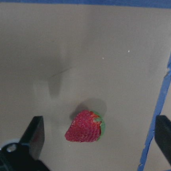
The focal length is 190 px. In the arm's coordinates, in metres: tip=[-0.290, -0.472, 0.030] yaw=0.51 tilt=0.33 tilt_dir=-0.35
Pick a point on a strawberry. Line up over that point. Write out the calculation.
Strawberry: pixel (86, 126)
Where the gripper would land: (90, 101)
Gap right in the image ≈ -0.010 m
Gap up in the image ≈ -0.010 m
Image right, in the arm's axes = (cos(yaw), sin(yaw)) = (cos(0.51), sin(0.51)) = (0.873, 0.488)
Image up, in the arm's axes = (-sin(yaw), cos(yaw)) = (-0.488, 0.873)
Move = gap right * image right + gap up * image up = -0.010 * (0.873, 0.488) + (-0.010) * (-0.488, 0.873) = (-0.004, -0.014) m
New position = tip + move = (-0.290, -0.472) + (-0.004, -0.014) = (-0.294, -0.486) m
Length of the move = sqrt((-0.004)^2 + (-0.014)^2) = 0.015 m
Lined up before the move (within 0.02 m)? 0.015 < 0.02, so yes
